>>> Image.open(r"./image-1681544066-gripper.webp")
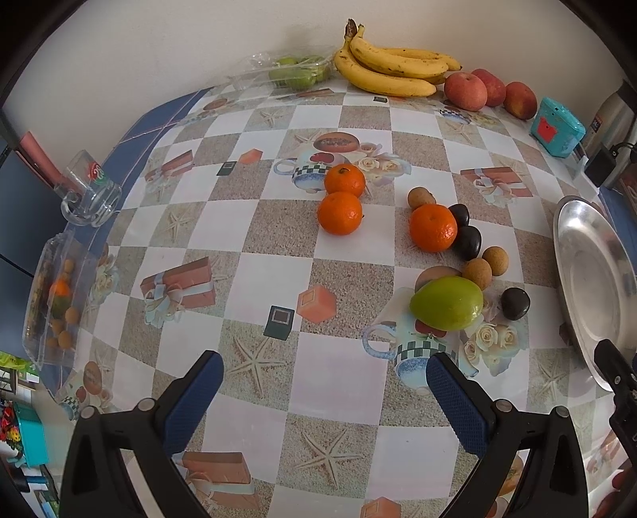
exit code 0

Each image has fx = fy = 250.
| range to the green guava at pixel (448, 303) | 147 mm. |
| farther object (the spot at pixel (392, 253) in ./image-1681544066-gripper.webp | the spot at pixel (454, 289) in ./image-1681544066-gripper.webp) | The spot at pixel (392, 253) in ./image-1681544066-gripper.webp. |
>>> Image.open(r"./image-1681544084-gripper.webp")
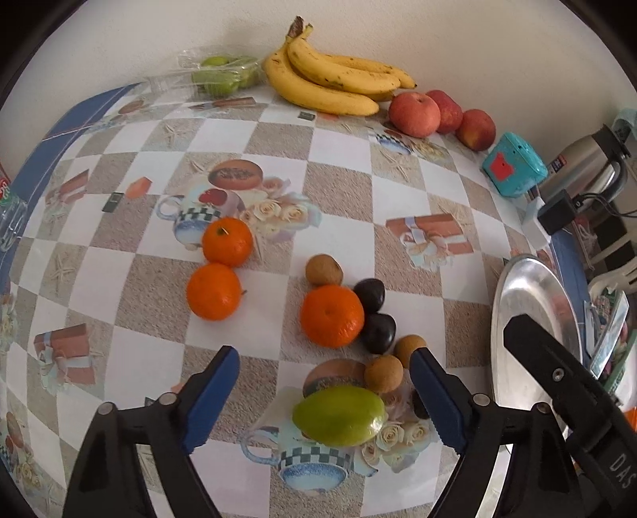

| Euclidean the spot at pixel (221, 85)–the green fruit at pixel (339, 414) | 390 mm. |
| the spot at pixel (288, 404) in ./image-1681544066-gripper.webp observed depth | 164 mm. |
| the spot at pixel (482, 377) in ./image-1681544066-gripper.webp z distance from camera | 153 mm. |
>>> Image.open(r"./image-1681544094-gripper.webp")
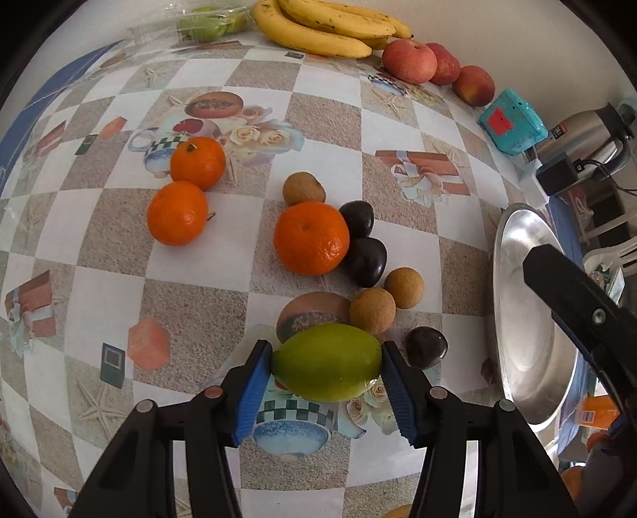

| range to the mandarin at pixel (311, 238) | 118 mm. |
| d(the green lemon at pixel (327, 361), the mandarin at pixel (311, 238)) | 58 mm. |
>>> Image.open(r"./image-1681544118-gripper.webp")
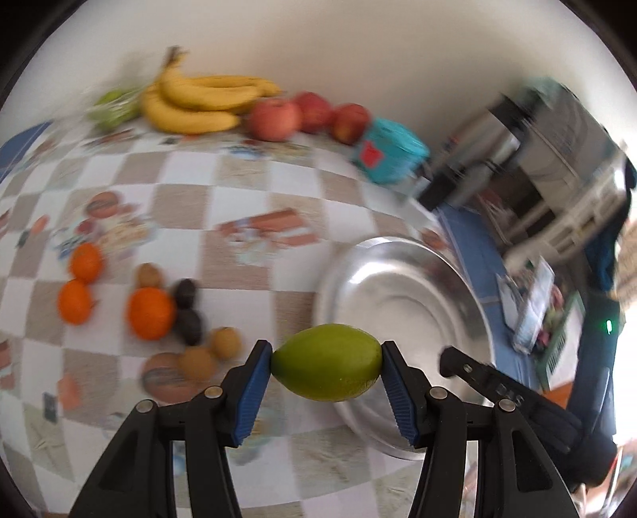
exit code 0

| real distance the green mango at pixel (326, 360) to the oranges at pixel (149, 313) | 128 mm. |
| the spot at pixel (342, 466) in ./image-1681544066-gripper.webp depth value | 142 mm. |
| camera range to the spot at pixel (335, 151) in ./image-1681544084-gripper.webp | 240 mm. |
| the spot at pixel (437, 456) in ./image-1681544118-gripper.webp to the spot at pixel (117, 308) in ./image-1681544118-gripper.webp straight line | 233 mm. |
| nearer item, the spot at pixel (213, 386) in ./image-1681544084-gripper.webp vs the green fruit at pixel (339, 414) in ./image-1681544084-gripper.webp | The spot at pixel (213, 386) in ./image-1681544084-gripper.webp. |
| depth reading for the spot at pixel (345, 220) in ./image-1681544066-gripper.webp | 188 mm. |
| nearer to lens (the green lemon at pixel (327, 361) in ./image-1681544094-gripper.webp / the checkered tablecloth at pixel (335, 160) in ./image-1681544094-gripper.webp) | The green lemon. |
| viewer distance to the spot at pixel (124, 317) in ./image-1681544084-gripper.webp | 141 mm. |
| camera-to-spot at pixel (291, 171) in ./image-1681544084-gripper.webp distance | 219 mm. |
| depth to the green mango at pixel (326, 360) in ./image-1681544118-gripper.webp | 102 mm. |
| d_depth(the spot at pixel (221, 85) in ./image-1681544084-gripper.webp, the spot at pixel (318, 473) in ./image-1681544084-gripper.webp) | 106 mm. |
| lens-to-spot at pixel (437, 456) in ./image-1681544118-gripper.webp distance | 48 mm. |
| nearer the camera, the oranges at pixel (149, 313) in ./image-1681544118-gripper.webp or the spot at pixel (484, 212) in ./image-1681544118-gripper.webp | The oranges at pixel (149, 313) in ./image-1681544118-gripper.webp. |
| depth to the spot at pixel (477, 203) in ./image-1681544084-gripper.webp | 266 mm. |
